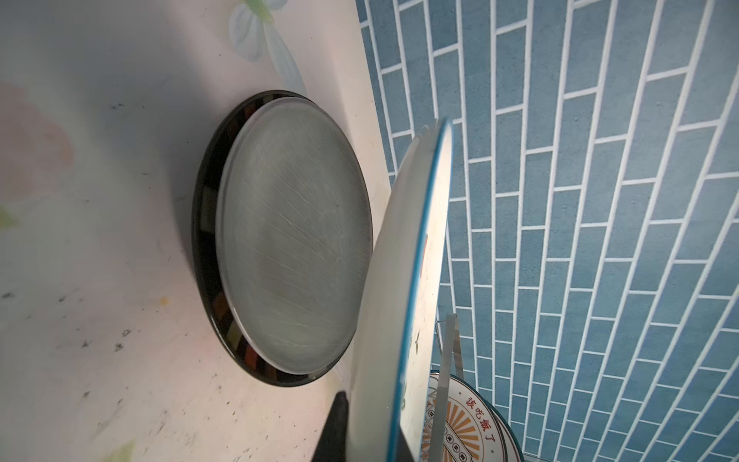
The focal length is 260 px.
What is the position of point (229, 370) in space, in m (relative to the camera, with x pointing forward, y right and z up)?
(0.179, -0.090, -0.076)

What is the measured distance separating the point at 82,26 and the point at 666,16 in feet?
1.69

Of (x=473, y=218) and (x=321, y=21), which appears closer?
(x=321, y=21)

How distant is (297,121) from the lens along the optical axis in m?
0.19

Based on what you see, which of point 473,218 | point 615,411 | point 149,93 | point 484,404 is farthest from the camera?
point 615,411

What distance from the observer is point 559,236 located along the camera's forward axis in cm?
44.5

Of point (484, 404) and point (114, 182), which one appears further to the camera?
point (484, 404)

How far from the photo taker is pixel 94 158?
0.12 meters

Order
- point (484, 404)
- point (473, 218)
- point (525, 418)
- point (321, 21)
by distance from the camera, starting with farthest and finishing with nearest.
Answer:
point (525, 418) → point (473, 218) → point (484, 404) → point (321, 21)

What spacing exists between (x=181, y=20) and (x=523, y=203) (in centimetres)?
48.1

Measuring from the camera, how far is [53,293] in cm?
10.6

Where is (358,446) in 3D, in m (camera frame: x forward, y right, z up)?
(0.061, 0.000, -0.042)

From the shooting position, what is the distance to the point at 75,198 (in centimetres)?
11.2

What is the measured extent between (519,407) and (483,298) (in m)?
0.37

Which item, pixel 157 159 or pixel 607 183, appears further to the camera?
pixel 607 183

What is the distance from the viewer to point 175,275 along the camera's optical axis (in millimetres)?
147

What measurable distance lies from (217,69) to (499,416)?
21.28 inches

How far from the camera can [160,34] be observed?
0.14 metres

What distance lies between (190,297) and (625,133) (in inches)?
20.80

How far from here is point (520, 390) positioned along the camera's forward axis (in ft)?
2.20

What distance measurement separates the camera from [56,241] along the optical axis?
107mm

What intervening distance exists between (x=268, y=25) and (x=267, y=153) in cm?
12.2

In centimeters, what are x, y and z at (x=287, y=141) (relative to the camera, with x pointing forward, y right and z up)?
(18.7, -5.2, 7.5)
